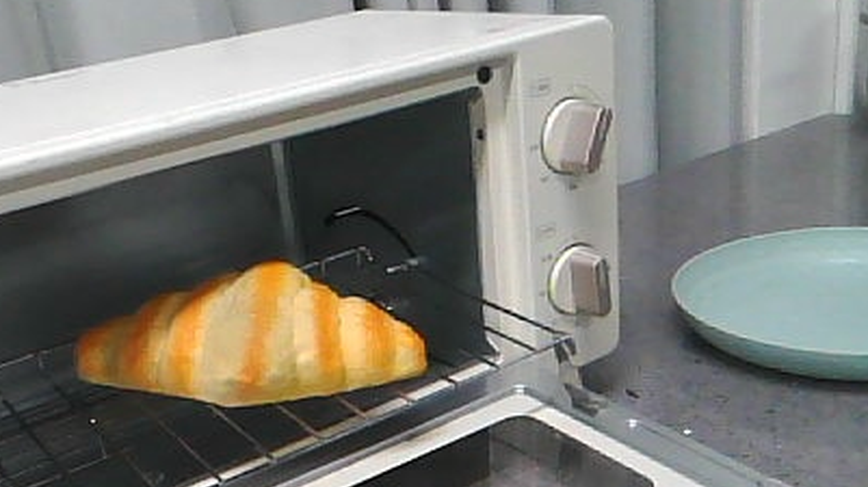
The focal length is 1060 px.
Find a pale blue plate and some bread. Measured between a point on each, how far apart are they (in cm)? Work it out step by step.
Pale blue plate: pixel (810, 301), depth: about 65.0 cm
Bread: pixel (267, 334), depth: about 43.3 cm
Gap across the image: about 31.7 cm
Depth gap = 65.0 - 43.3 = 21.7 cm
Total distance = sqrt(gap across the image^2 + depth gap^2) = sqrt(31.7^2 + 21.7^2) = 38.4 cm
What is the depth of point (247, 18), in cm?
74.7
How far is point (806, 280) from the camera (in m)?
0.68
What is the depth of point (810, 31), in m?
1.03
